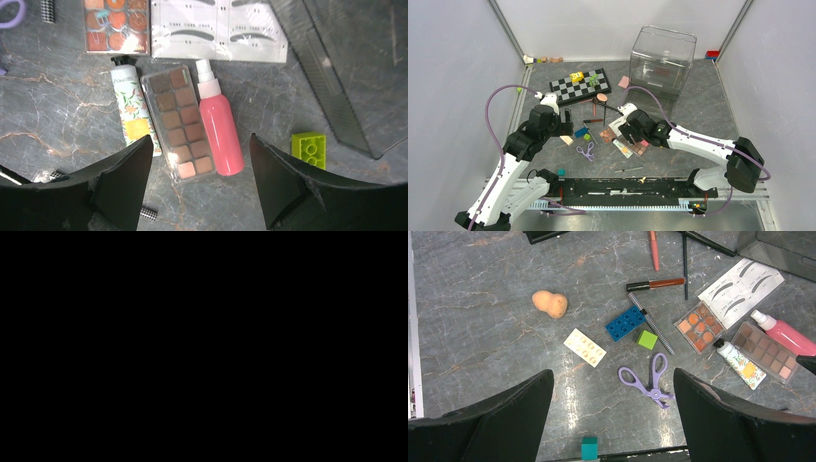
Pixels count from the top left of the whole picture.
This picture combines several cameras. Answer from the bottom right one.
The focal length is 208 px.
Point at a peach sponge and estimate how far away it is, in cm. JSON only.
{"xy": [549, 303], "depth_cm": 31.4}
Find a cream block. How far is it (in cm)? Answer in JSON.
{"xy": [584, 348], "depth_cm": 33.4}
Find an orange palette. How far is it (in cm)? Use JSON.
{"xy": [700, 326], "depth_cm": 36.0}
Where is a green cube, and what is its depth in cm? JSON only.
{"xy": [647, 339], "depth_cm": 33.5}
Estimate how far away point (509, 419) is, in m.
0.09
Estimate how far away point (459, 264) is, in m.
0.34
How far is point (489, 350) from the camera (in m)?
0.34
